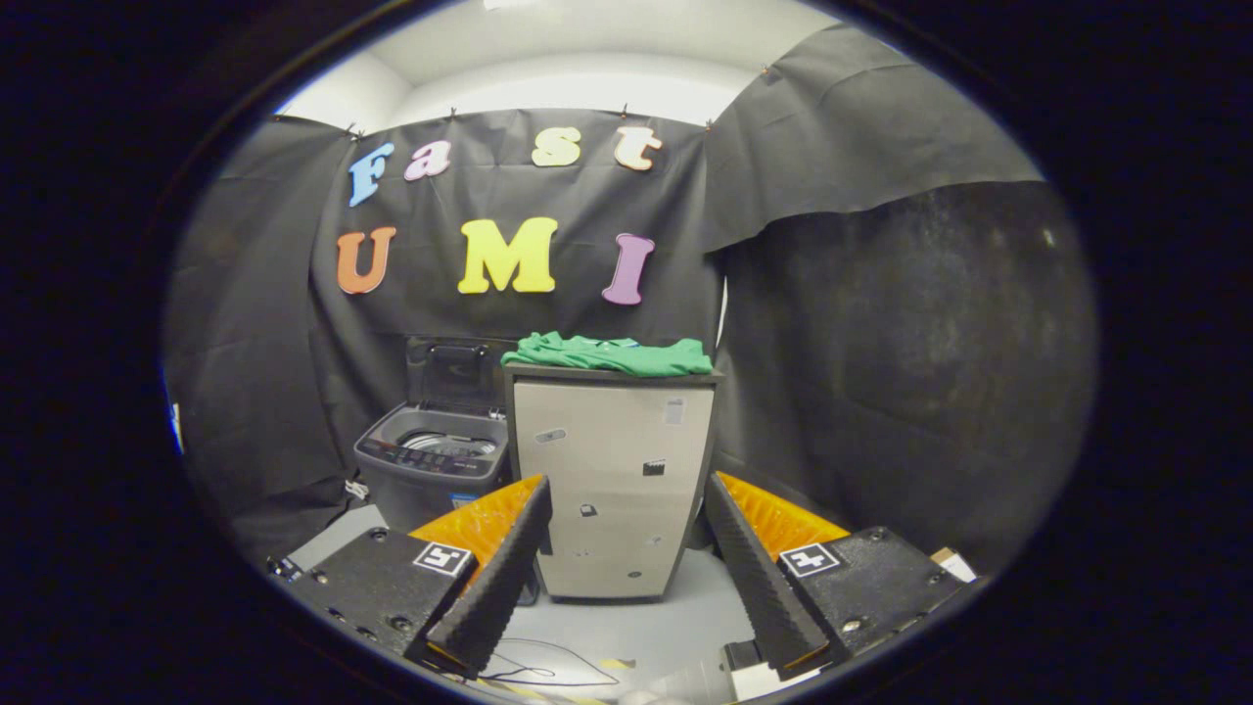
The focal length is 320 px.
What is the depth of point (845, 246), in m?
0.558
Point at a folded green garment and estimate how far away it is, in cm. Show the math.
Position in the image: (609, 354)
Edge pixels: (517, 350), (710, 360)
Apparent span = √((710 − 517)² + (360 − 350)²) = 193 px
True span ≈ 35.0 cm
Depth = focal length × true span / apparent span = 320 × 35.0 / 193 = 58.0 cm
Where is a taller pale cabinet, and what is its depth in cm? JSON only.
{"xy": [612, 490], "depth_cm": 57.9}
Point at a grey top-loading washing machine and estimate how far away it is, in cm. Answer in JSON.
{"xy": [433, 460], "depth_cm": 57.0}
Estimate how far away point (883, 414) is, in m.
0.489
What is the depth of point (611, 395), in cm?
53.5
